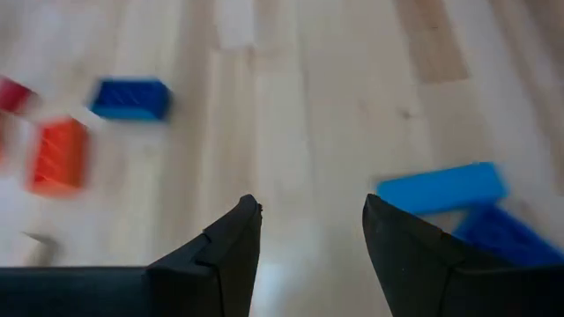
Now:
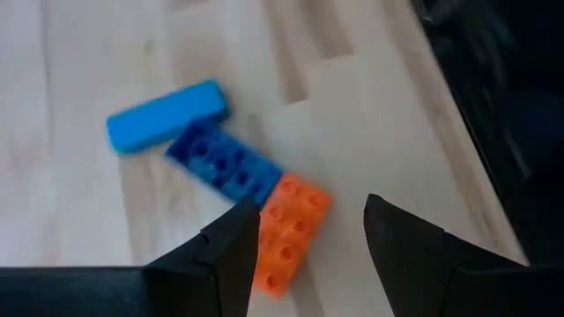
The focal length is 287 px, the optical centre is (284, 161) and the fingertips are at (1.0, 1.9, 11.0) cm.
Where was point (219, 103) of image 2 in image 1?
[502, 189]
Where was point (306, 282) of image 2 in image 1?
out of view
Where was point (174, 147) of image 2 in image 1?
[464, 228]
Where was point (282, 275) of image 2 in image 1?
out of view
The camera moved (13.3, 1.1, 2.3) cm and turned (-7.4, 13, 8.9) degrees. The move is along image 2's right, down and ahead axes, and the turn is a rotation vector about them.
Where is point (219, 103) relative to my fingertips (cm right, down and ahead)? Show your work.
Same point in image 1: (502, 189)
Lens distortion: small
With the camera's turn undone = (502, 189) rotated by (7.4, -13, -8.9) degrees = (412, 125)
Parallax in x = 412 - 219 = 193 px
Pixels from centre = 412 - 284 = 128 px
Depth = (focal length × move right - pixels from centre × move ahead) / parallax = (287 × 13.3 - 128 × 2.3) / 193 = (3817.1 - 294.4) / 193 = 3522.7 / 193 = 18.3 cm
Right of the camera = (x - centre x) × depth / focal length = (219 - 284) × 18.3 / 287 = -4.1 cm
Down from the camera = (y - centre y) × depth / focal length = (103 - 161) × 18.3 / 287 = -3.7 cm
Offset = (right, down, depth) - fingertips = (-4.1, -3.7, 18.3) - (1.0, 1.9, 11.0) = (-5.1, -5.6, 7.3) cm
Would the fingertips close on that exact spot? no
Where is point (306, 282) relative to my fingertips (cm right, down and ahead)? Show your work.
Same point in image 1: out of view, so can't triangulate
Depth by eye ≈ 16.9 cm
Right of the camera = (x - centre x) × depth / focal length = (306 - 284) × 16.9 / 287 = 1.3 cm
Down from the camera = (y - centre y) × depth / focal length = (282 - 161) × 16.9 / 287 = 7.1 cm
Offset = (right, down, depth) - fingertips = (1.3, 7.1, 16.9) - (1.0, 1.9, 11.0) = (0.3, 5.2, 5.9) cm
Would the fingertips close on that exact spot? no
